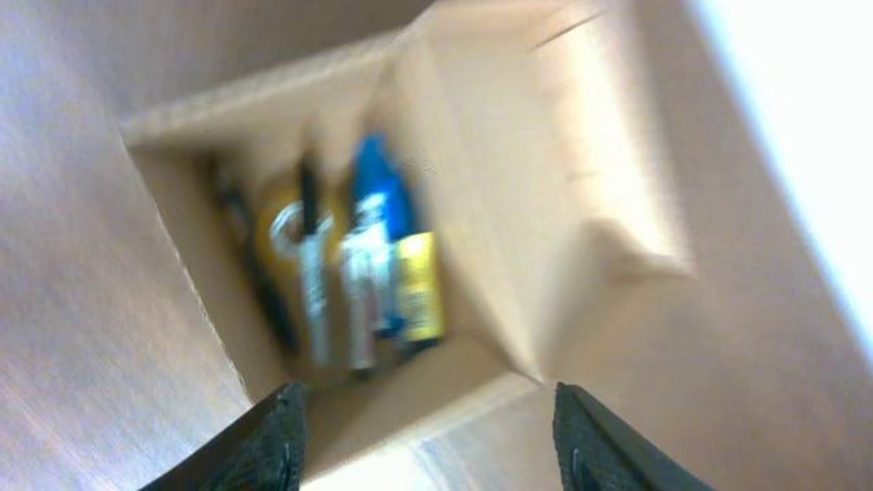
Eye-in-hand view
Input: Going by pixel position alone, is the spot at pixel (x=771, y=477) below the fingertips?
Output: yes
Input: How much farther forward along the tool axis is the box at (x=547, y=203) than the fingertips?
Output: ~19.1 cm
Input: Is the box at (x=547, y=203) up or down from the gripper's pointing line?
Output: down
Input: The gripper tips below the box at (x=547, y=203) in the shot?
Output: yes
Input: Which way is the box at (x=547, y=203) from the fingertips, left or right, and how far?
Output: 7.0 cm to the right
